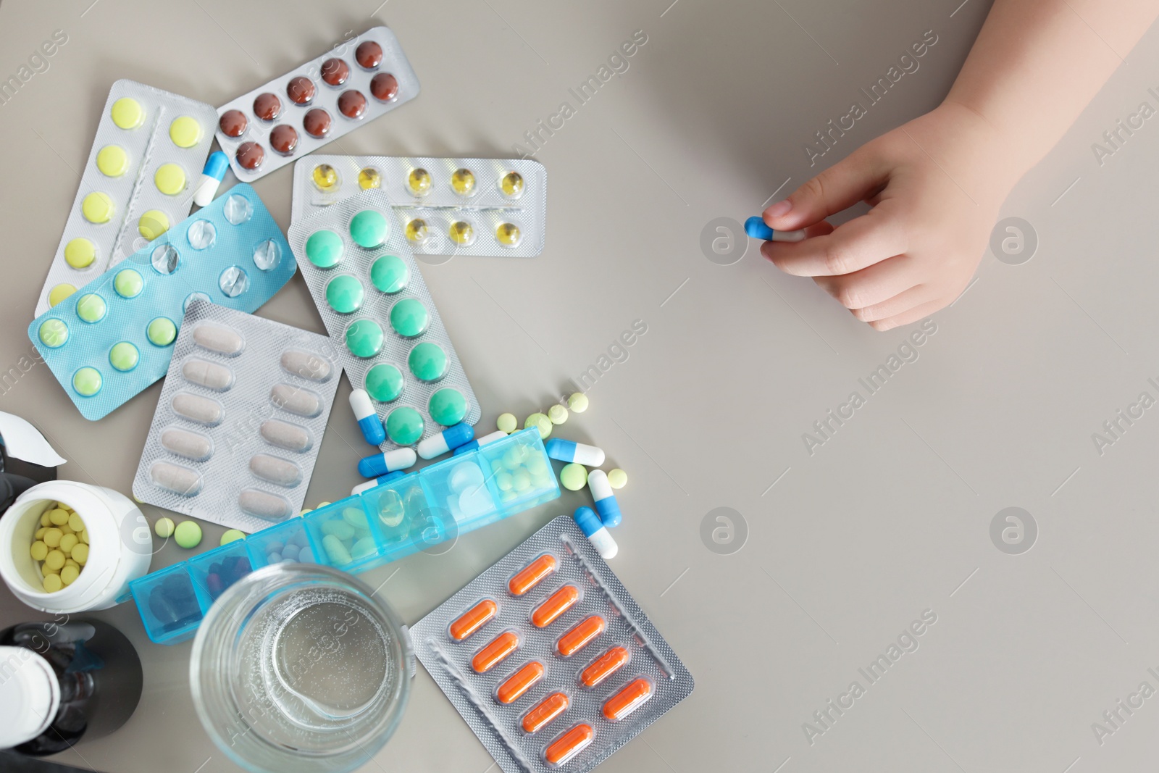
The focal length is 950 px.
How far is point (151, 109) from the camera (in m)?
0.346
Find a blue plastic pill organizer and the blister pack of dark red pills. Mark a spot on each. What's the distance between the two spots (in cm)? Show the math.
Blue plastic pill organizer: pixel (357, 529), depth ≈ 32.4 cm
Blister pack of dark red pills: pixel (316, 103), depth ≈ 34.8 cm
Difference in the image plane ≈ 15.4 cm
Depth difference = 34.8 - 32.4 = 2.4 cm
Straight-line distance = √(difference in the image plane² + depth difference²) = √(15.4² + 2.4²) = 15.6 cm
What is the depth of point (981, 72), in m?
0.332
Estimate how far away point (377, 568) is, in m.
0.332
